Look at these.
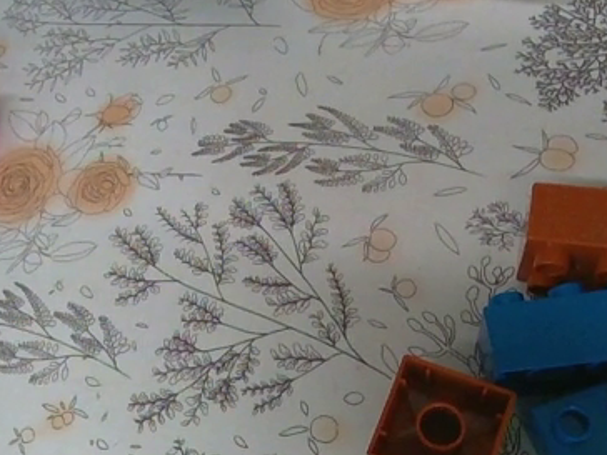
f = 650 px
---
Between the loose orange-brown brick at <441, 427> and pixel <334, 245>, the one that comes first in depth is the loose orange-brown brick at <441, 427>.
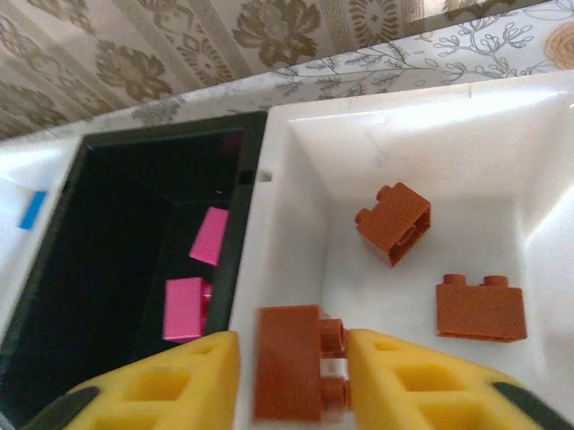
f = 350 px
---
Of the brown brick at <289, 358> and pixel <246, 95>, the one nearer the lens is the brown brick at <289, 358>.
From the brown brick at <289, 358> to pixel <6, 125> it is 466 millimeters.
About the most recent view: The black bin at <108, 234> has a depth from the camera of 206 millimeters.
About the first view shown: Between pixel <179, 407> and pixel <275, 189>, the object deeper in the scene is pixel <275, 189>.
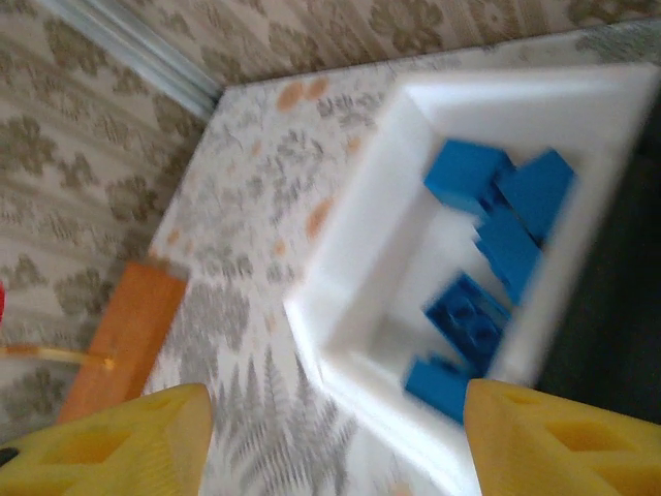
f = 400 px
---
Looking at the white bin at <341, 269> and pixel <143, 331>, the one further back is pixel <143, 331>.
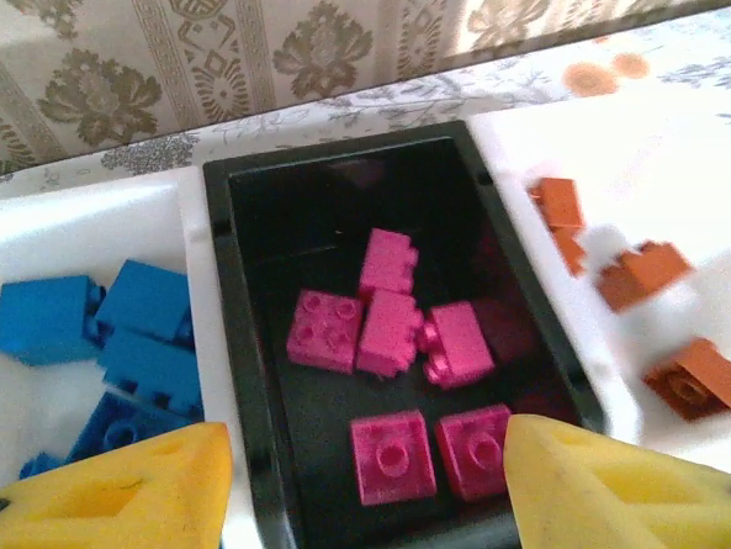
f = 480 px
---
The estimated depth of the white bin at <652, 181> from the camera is 263 millimeters.
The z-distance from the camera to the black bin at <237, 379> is 162 millimeters.
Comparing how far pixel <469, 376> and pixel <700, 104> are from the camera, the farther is pixel <700, 104>.
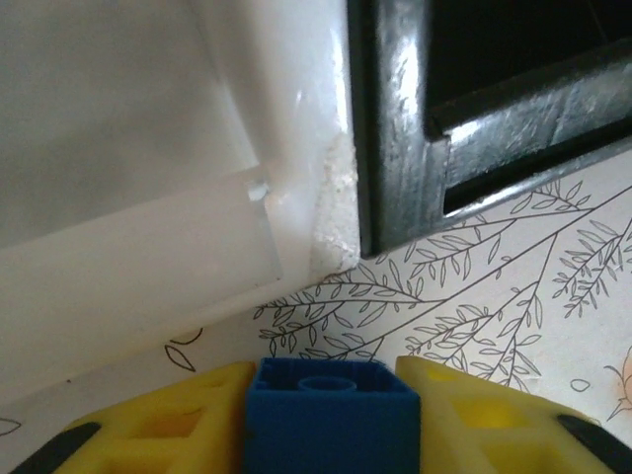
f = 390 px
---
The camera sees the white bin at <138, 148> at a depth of 96 millimeters.
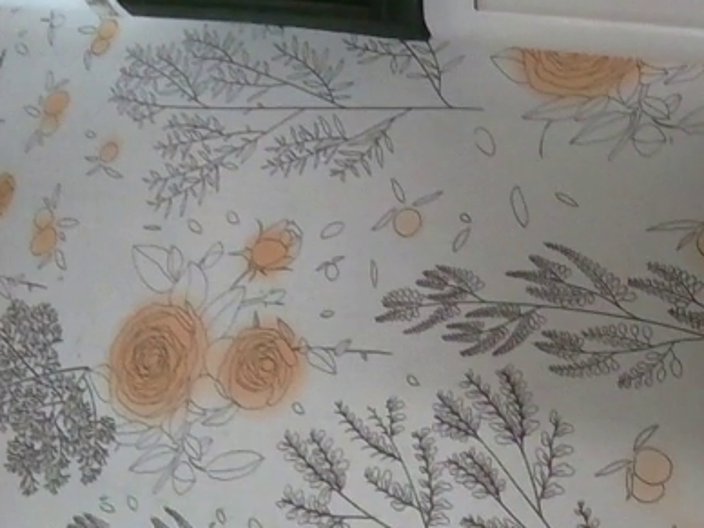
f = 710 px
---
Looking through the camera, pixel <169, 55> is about 287 millimeters away.
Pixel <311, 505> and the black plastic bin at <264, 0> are 154 millimeters apart.
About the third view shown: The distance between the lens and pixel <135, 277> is 459 millimeters.
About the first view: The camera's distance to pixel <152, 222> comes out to 257 millimeters.
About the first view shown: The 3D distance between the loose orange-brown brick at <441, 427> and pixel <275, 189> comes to 110 millimeters.
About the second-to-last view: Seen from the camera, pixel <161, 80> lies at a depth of 100 millimeters.
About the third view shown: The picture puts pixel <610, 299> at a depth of 129 millimeters.
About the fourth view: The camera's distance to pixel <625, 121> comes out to 241 millimeters.
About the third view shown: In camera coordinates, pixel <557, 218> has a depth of 186 millimeters.
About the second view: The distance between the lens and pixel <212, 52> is 287 millimeters.
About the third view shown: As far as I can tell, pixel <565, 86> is 162 millimeters from the camera.
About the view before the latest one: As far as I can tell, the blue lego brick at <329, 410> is 68 millimeters from the camera.
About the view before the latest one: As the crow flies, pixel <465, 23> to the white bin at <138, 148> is 100 millimeters.
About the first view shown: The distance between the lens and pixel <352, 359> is 217 millimeters.
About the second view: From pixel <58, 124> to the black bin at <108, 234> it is 265 millimeters.
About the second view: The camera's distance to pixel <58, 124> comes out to 391 millimeters.
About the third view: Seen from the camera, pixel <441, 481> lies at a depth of 179 millimeters.
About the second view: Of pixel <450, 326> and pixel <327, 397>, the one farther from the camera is pixel <450, 326>.
